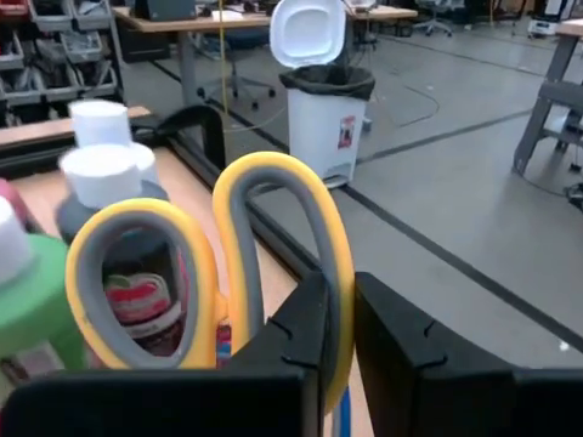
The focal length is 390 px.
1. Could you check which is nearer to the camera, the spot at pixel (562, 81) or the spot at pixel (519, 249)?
The nearer to the camera, of the spot at pixel (562, 81) and the spot at pixel (519, 249), is the spot at pixel (519, 249).
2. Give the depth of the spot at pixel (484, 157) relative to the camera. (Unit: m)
Relative to the camera, the spot at pixel (484, 157) sits at a depth of 2.54 meters.
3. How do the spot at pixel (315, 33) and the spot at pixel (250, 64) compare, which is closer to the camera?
Looking at the spot at pixel (315, 33) and the spot at pixel (250, 64), what sits nearer the lens is the spot at pixel (315, 33).
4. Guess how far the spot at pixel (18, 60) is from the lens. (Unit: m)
Looking through the camera, the spot at pixel (18, 60) is about 1.70 meters away.
